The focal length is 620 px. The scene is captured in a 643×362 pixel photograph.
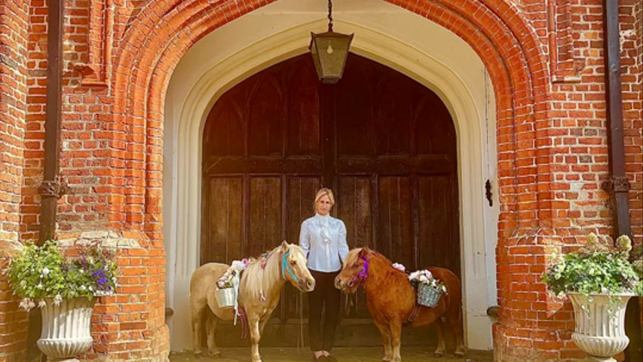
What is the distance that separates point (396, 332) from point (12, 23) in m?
4.85

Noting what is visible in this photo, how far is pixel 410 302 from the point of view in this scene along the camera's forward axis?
6.64 metres

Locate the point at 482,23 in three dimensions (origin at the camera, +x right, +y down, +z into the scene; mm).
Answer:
(1630, -1596, 6266)

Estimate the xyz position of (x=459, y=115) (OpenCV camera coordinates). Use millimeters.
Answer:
(1762, -842, 7879)

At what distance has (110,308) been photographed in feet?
18.5

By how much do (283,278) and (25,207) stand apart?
2.61m

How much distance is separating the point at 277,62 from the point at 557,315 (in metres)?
4.70

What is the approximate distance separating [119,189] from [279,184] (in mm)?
2687

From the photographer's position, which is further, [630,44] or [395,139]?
[395,139]

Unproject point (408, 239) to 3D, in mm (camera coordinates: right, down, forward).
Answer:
(1150, 769, 8117)

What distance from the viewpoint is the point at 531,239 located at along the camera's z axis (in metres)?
5.86

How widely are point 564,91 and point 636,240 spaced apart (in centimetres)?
157

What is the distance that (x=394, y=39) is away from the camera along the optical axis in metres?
7.77

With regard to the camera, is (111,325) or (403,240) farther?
(403,240)

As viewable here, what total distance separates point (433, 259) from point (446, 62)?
2527 millimetres

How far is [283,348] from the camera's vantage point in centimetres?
778

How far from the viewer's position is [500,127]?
6262mm

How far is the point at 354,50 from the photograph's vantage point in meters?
8.10

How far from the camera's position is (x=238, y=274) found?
6773mm

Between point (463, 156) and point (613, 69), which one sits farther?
point (463, 156)

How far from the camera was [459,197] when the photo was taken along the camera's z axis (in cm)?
795
